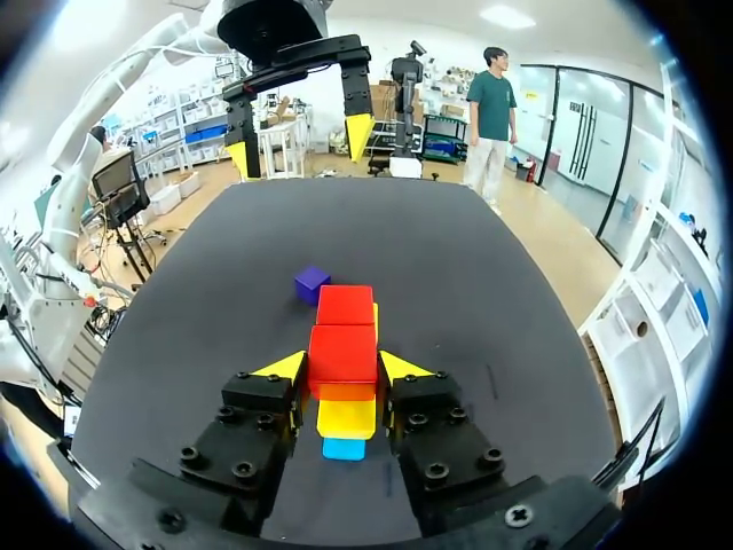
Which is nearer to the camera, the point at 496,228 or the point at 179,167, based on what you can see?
the point at 496,228

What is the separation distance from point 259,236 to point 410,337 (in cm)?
29.6

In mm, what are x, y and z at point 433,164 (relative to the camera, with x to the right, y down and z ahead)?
(1295, -1592, 3387)

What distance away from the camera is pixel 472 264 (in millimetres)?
344

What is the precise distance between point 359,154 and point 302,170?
2819mm

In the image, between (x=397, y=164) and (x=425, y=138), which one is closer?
(x=397, y=164)

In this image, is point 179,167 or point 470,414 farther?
point 179,167

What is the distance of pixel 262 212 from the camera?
0.464 meters

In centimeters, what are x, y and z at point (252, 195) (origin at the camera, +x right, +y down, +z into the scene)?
(-23.6, -17.2, 53.5)

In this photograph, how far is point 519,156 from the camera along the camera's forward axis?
353.6cm

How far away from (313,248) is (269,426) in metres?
0.322

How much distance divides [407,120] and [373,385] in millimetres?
2545

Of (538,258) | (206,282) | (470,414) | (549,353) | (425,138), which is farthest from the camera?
(425,138)

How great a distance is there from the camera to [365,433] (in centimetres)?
10.5

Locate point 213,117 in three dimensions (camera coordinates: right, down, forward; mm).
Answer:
(-2384, -2600, 3131)

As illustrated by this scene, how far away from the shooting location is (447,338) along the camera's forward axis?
24.6 cm

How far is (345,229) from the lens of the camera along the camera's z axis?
0.411 m

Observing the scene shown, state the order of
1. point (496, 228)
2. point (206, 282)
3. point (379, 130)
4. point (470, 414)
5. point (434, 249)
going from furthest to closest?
1. point (379, 130)
2. point (496, 228)
3. point (434, 249)
4. point (206, 282)
5. point (470, 414)

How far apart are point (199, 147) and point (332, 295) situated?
16.117 feet

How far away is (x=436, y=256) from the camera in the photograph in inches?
14.09

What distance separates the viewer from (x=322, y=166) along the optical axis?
3085mm

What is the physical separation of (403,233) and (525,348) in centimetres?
26.8

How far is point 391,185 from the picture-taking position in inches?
22.35
